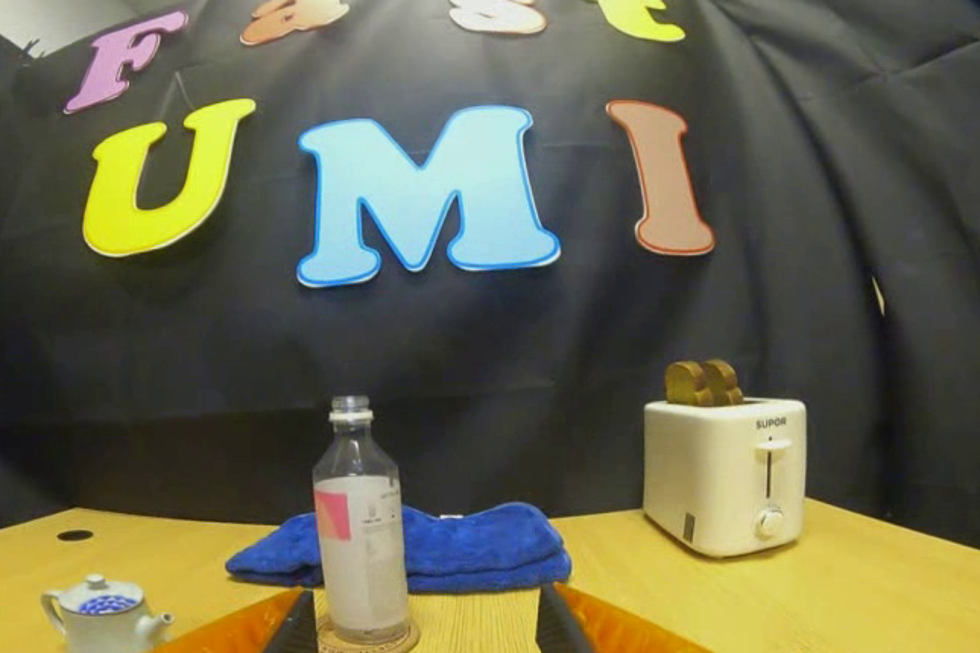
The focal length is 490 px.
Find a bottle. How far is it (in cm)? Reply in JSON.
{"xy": [356, 479], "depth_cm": 31.3}
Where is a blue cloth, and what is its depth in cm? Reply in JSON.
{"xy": [491, 552], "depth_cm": 44.0}
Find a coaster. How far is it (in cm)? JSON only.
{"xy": [336, 650], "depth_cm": 30.0}
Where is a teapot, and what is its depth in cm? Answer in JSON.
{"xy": [113, 630], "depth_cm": 20.4}
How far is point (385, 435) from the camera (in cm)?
64.5
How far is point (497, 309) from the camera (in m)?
0.625
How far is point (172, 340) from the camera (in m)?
0.665
